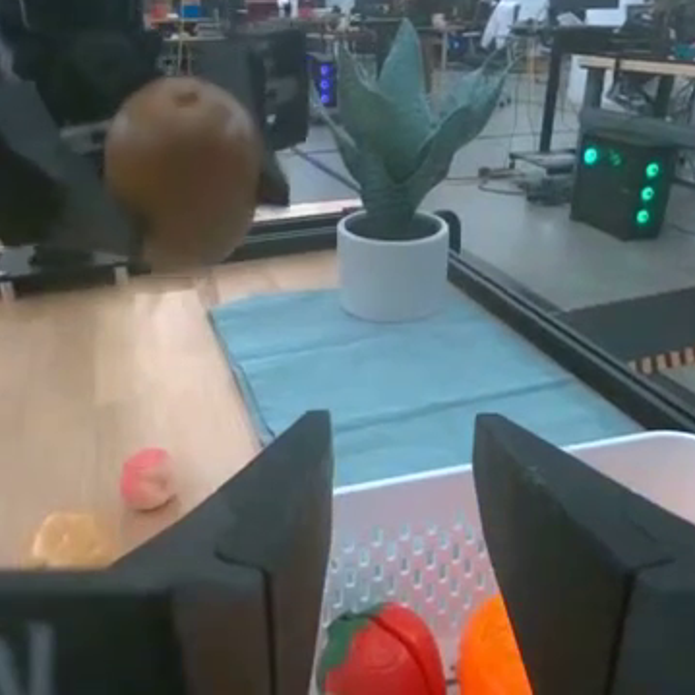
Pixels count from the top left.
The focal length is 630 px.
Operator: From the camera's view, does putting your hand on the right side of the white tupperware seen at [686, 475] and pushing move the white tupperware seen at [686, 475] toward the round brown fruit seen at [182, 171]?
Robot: Yes.
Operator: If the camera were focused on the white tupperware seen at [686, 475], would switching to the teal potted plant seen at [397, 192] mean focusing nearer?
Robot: No.
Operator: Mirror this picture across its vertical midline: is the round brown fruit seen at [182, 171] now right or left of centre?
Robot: Right.
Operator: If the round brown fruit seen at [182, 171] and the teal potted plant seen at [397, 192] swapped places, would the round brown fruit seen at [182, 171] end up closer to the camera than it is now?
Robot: No.
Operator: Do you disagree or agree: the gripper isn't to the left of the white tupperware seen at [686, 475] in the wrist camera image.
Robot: Disagree.
